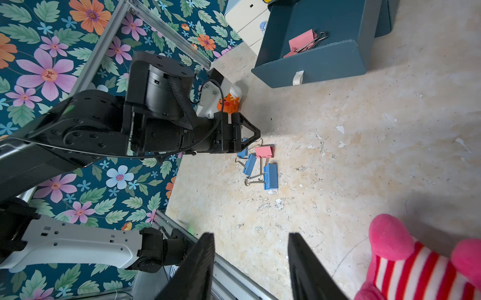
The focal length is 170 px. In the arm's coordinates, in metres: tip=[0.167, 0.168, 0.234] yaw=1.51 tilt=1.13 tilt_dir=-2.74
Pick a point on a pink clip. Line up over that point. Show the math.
Pink clip: pixel (303, 40)
Spot straight below the gripper: (357, 241)
Offset right in the picture ≈ 0.012 m (measured parallel to the ground, though from here the point appears left of the landing spot)
Offset up in the picture ≈ 0.315 m
Picture right, in the arm's axes = (cos(yaw), sin(yaw)) = (cos(1.51), sin(1.51)) = (0.061, 0.998)
Picture up, in the arm's axes = (-sin(yaw), cos(yaw)) = (-0.998, 0.061)
Move = offset right * picture right + offset up * picture up = 0.012 * (0.061, 0.998) + 0.315 * (-0.998, 0.061) = (-0.314, 0.031) m
Target = tip + move = (0.167, 0.168) + (-0.314, 0.031) = (-0.147, 0.199) m
Distance to move = sqrt((-0.314)^2 + 0.031^2) = 0.316 m
Already lined up (within 0.02 m)? 0.316 >= 0.02, so no
